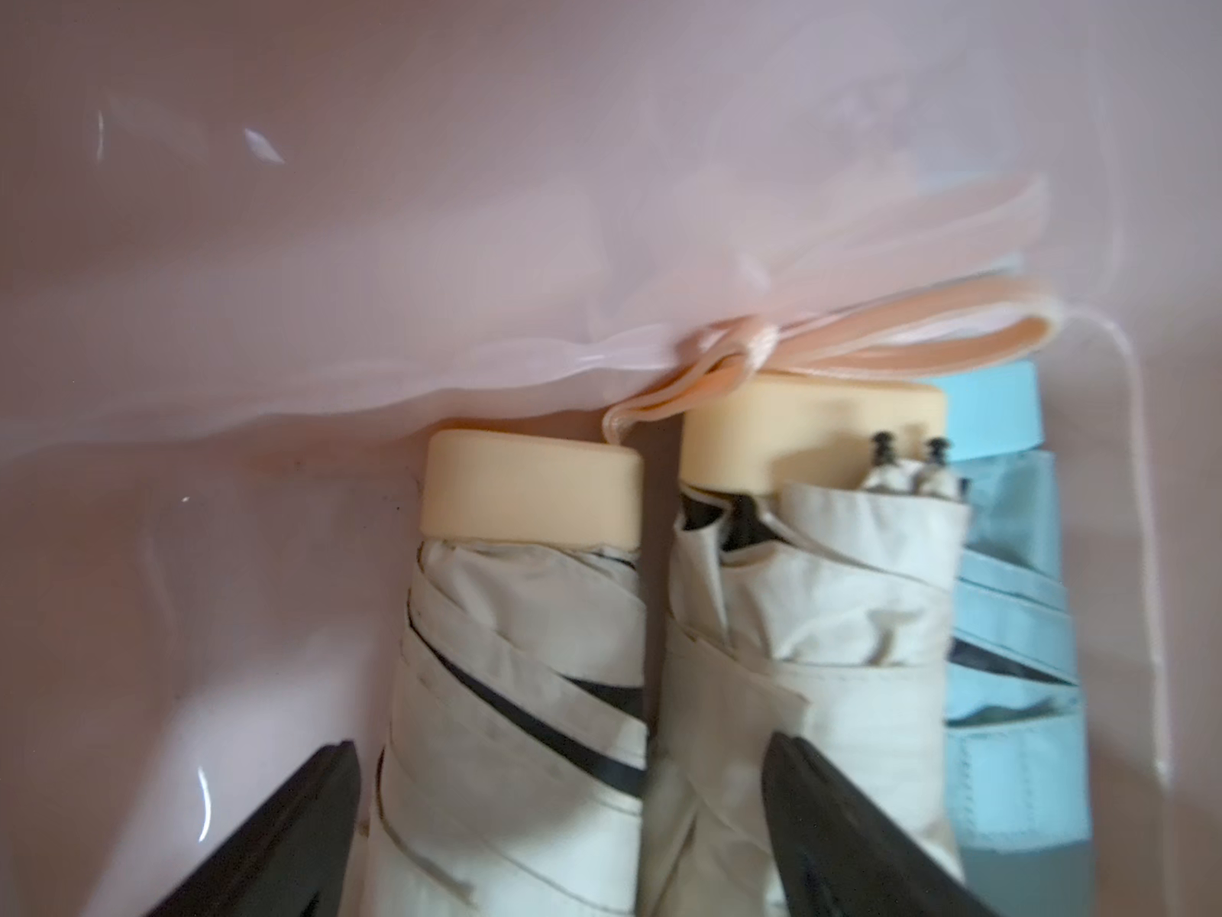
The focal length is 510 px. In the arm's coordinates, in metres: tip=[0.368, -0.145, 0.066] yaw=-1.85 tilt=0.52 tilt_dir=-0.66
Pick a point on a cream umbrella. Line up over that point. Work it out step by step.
Cream umbrella: pixel (526, 658)
Spot straight below the gripper: (553, 737)
Error right in the image: about -0.004 m
Error up in the image: about 0.014 m
Image right, in the arm's axes = (cos(yaw), sin(yaw)) = (cos(-1.85), sin(-1.85)) = (-0.276, -0.961)
Image up, in the arm's axes = (-sin(yaw), cos(yaw)) = (0.961, -0.276)
Move = error right * image right + error up * image up = -0.004 * (-0.276, -0.961) + 0.014 * (0.961, -0.276) = (0.015, 0.000) m
Target = tip + move = (0.368, -0.145) + (0.015, 0.000) = (0.383, -0.145) m
Length of the move = sqrt(0.015^2 + 0.000^2) = 0.015 m
Lined up before the move (within 0.02 m)? 0.015 < 0.02, so yes
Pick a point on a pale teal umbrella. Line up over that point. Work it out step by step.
Pale teal umbrella: pixel (1007, 674)
Spot straight below the gripper: (553, 737)
Error right in the image: about 0.118 m
Error up in the image: about 0.003 m
Image right, in the arm's axes = (cos(yaw), sin(yaw)) = (cos(-1.85), sin(-1.85)) = (-0.276, -0.961)
Image up, in the arm's axes = (-sin(yaw), cos(yaw)) = (0.961, -0.276)
Move = error right * image right + error up * image up = 0.118 * (-0.276, -0.961) + 0.003 * (0.961, -0.276) = (-0.030, -0.114) m
Target = tip + move = (0.368, -0.145) + (-0.030, -0.114) = (0.338, -0.259) m
Length of the move = sqrt((-0.030)^2 + (-0.114)^2) = 0.118 m
Lined up before the move (within 0.02 m)? 0.118 >= 0.02, so no
